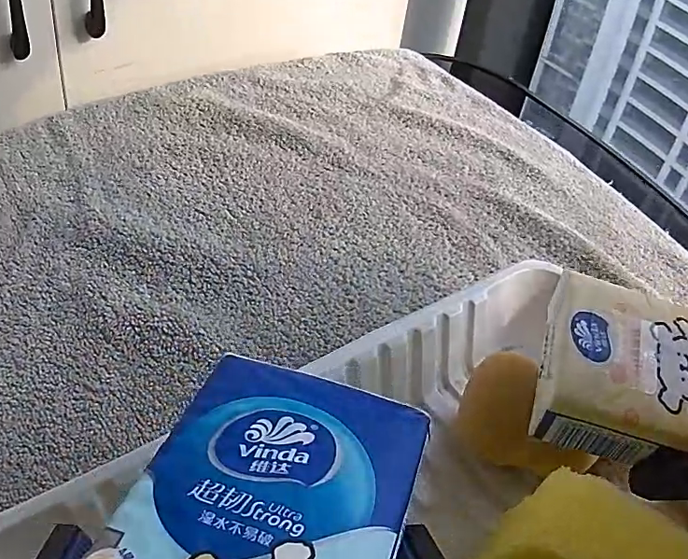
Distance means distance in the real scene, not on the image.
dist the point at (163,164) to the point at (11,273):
0.110m
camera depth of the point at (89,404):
0.193m
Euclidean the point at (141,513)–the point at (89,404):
0.117m
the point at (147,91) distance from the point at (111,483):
0.301m
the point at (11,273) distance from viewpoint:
0.232m
